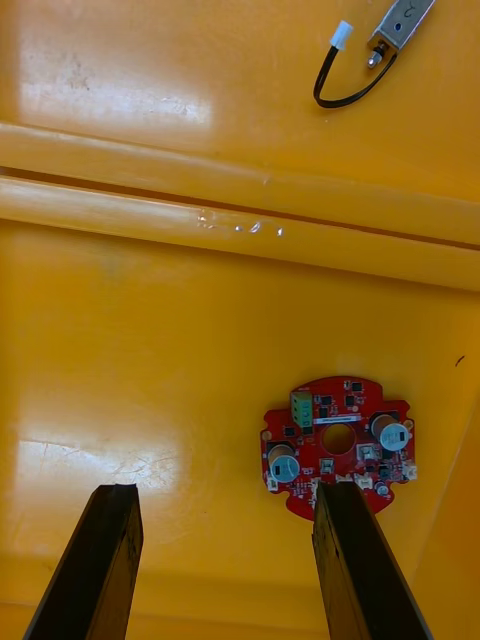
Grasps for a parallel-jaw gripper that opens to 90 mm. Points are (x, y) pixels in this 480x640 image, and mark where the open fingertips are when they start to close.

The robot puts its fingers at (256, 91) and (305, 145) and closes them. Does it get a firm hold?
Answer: No

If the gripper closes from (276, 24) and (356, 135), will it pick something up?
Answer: Yes

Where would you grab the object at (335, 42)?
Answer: [[284, 88], [359, 71]]

